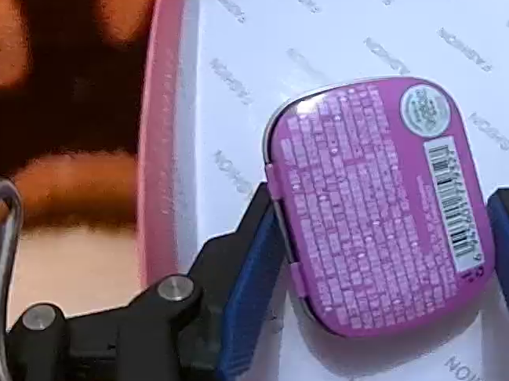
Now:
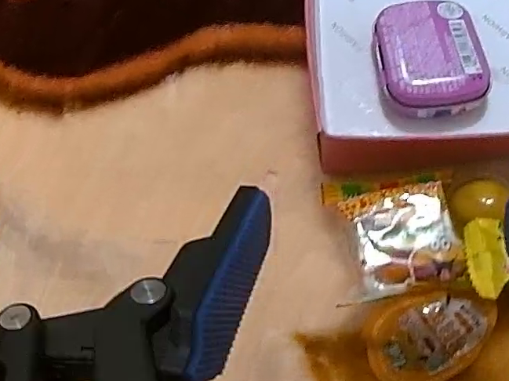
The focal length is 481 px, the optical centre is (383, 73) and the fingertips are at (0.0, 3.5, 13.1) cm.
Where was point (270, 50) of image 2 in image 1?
[124, 205]
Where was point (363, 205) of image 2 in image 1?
out of view
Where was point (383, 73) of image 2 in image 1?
[298, 270]
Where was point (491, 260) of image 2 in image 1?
out of view
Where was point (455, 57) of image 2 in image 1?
[439, 237]
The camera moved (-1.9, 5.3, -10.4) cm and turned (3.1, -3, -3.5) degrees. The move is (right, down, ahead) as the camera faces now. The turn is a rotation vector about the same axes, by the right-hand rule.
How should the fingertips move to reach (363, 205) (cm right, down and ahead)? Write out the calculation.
In image 1: out of view, so can't triangulate
Depth by eye ≈ 16.7 cm
Right of the camera = (x - centre x) × depth / focal length = (363 - 383) × 16.7 / 481 = -0.7 cm
Down from the camera = (y - centre y) × depth / focal length = (205 - 73) × 16.7 / 481 = 4.6 cm
From the fingertips = (right, down, depth) - fingertips = (-0.7, 4.6, 16.7) - (0.0, 3.5, 13.1) = (-0.7, 1.1, 3.6) cm
Is that point where the fingertips would close? no
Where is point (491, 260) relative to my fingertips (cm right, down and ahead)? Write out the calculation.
In image 1: out of view, so can't triangulate
Depth by eye ≈ 15.2 cm
Right of the camera ≈ 3.7 cm
Down from the camera ≈ 6.4 cm
From the fingertips = (right, down, depth) - fingertips = (3.7, 6.4, 15.2) - (0.0, 3.5, 13.1) = (3.7, 2.9, 2.1) cm
Is that point where the fingertips would close? no
